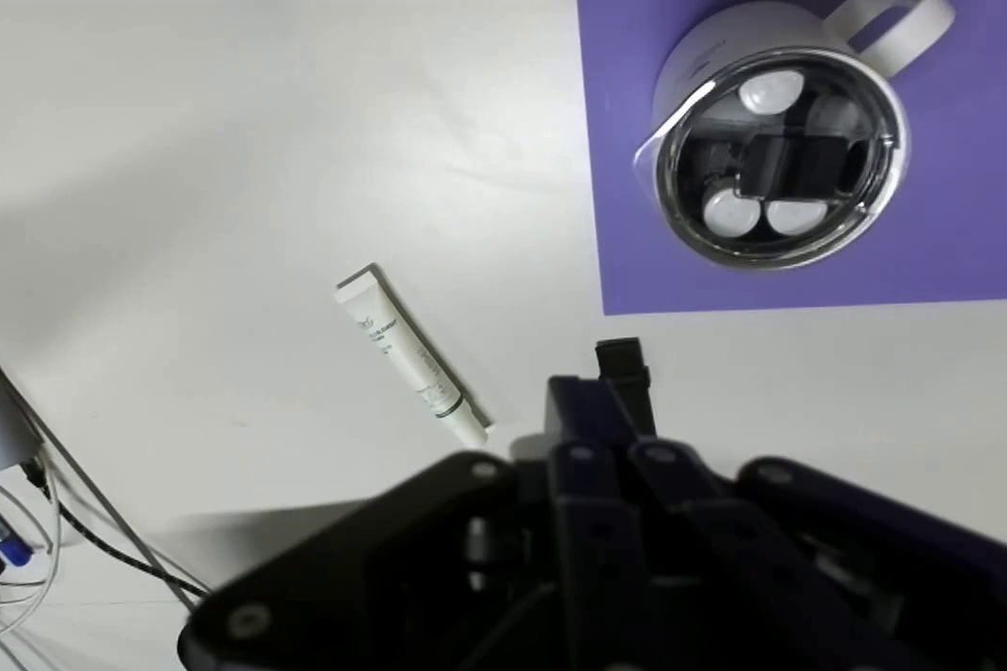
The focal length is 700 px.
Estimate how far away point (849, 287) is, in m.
0.38
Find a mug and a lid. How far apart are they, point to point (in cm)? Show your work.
Mug: pixel (739, 32), depth: about 26.9 cm
Lid: pixel (780, 229), depth: about 27.7 cm
Gap across the image: about 7.7 cm
Depth gap = 27.7 - 26.9 = 0.8 cm
Total distance = sqrt(gap across the image^2 + depth gap^2) = sqrt(7.7^2 + 0.8^2) = 7.7 cm
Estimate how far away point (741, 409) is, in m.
0.44
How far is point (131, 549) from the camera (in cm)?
68.3
